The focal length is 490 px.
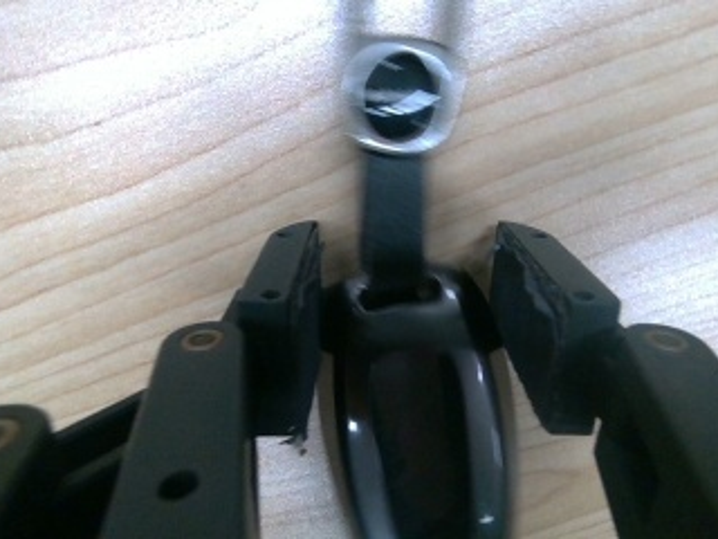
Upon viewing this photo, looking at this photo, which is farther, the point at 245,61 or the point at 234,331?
the point at 245,61

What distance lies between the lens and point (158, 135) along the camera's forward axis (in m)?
0.104

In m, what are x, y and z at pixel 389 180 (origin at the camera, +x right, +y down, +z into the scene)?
(0.006, -0.017, 0.092)

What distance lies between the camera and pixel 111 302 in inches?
4.49

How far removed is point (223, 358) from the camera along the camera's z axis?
0.070 m

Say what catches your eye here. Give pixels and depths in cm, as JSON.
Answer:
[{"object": "black key fob", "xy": [411, 414], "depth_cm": 8.9}]

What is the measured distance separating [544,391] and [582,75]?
67 mm

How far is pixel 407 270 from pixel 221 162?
0.153 feet

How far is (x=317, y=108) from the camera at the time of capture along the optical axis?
10.3 cm

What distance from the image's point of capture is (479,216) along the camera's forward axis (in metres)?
0.108

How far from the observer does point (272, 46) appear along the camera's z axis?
0.100m

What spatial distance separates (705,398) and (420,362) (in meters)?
0.044

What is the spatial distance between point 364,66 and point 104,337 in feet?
0.280

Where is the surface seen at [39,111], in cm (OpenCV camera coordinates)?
(-6.7, -3.3, 10.4)

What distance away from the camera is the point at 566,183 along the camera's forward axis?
4.15 inches

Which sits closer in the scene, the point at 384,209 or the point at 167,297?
the point at 384,209

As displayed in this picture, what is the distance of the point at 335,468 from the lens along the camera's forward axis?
96mm

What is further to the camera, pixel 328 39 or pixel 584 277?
pixel 328 39
